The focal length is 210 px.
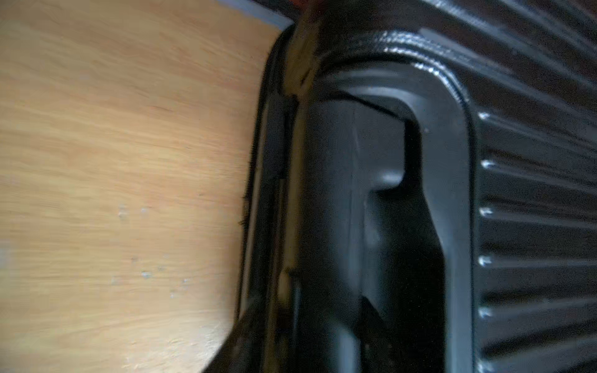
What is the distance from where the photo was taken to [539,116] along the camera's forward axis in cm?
11.1

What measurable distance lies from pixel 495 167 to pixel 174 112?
28.0cm

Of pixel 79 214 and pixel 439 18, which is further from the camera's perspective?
pixel 79 214

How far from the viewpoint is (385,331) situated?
0.236ft

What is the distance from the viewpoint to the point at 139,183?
217mm

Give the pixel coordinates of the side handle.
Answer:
[333, 199]

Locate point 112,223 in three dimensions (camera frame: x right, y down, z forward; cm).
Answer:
(-18.5, 3.4, 20.5)

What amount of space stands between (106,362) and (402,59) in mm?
322

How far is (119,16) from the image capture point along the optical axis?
8.77 inches

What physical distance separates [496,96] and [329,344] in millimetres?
126

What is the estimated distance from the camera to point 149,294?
0.697ft

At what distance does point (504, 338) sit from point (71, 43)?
39.8cm

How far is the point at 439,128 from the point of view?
8.7cm

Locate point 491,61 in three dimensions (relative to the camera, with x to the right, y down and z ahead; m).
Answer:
(0.090, -0.055, 0.097)

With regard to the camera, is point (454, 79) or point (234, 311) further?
point (234, 311)

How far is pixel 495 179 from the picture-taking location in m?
0.102

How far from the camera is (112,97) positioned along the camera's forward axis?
8.43 inches

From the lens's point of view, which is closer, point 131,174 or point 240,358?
point 240,358
